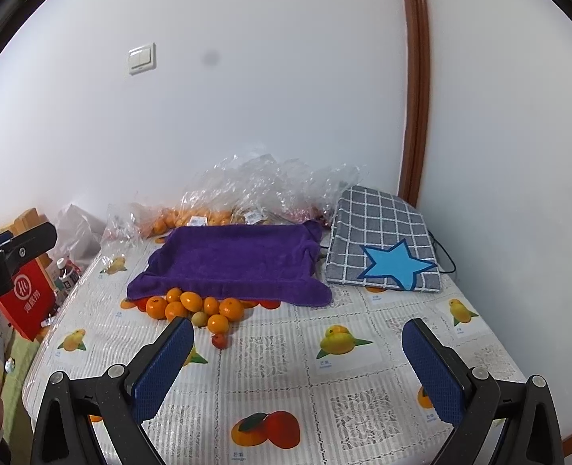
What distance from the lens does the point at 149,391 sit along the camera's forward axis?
0.210 ft

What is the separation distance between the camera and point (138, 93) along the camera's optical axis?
55.2cm

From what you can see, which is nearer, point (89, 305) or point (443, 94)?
point (89, 305)

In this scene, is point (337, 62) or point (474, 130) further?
point (337, 62)

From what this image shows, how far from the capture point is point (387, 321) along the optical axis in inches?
14.51

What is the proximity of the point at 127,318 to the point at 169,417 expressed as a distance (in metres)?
0.223

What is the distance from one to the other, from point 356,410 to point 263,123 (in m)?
0.686

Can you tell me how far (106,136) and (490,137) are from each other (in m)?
1.051

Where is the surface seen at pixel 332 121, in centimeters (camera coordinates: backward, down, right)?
(-66.0, -32.6, 13.2)

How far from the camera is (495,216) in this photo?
39.5 cm

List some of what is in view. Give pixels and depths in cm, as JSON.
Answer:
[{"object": "small red fruit", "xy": [218, 340], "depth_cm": 33.3}, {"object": "blue star", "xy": [385, 248], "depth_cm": 51.1}, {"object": "table", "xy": [333, 380], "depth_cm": 28.2}, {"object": "purple towel", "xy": [233, 262], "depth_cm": 52.0}, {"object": "small greenish fruit", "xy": [199, 317], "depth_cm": 36.8}]

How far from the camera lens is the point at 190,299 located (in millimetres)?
379

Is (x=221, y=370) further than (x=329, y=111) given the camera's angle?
No

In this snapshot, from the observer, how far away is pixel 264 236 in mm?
592

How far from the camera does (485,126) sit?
381 mm

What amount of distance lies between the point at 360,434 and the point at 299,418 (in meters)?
0.080

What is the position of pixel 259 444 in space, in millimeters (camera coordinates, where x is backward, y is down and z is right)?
(-208, 246, -35)

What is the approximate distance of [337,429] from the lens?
22.2cm
